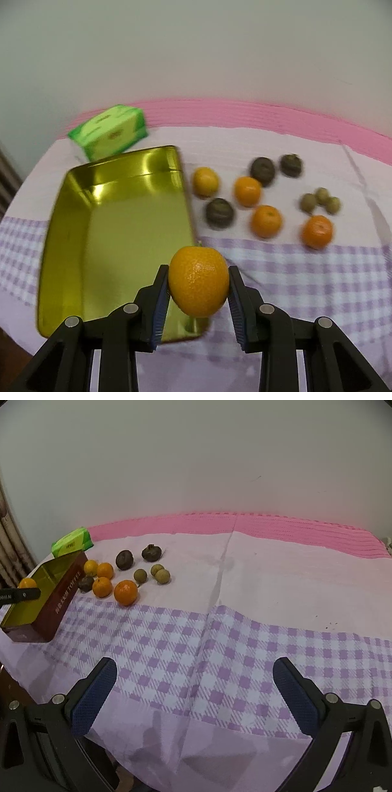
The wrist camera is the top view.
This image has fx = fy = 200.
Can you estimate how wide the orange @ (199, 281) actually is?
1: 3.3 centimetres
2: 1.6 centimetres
1
